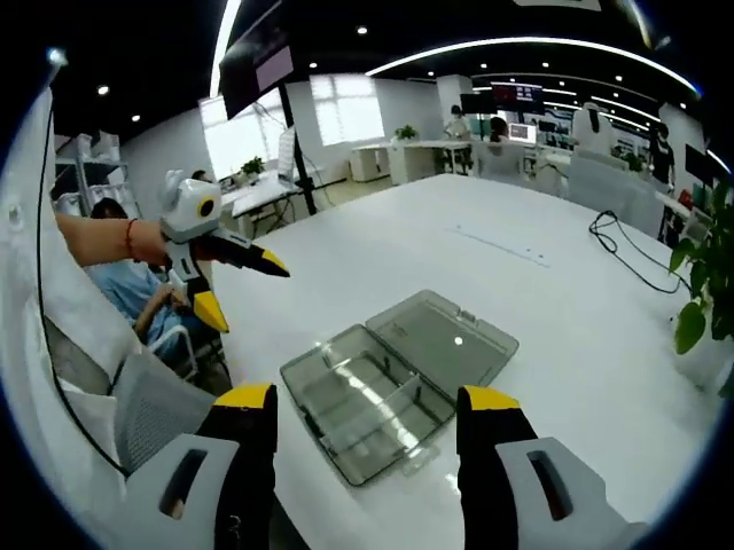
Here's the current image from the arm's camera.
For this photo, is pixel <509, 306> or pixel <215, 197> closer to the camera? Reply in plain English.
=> Pixel <215, 197>, it seems.
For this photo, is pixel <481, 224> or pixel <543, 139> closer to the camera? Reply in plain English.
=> Pixel <481, 224>, it seems.
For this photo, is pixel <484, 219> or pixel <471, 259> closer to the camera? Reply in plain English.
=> Pixel <471, 259>, it seems.
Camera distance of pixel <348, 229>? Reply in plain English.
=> I'd estimate 27.0 inches.
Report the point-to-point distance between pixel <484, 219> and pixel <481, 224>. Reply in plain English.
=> Roughly 1.6 inches in a straight line.
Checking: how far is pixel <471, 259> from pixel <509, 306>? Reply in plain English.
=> Roughly 6.0 inches.
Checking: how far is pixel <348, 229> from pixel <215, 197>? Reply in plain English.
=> Roughly 18.5 inches.
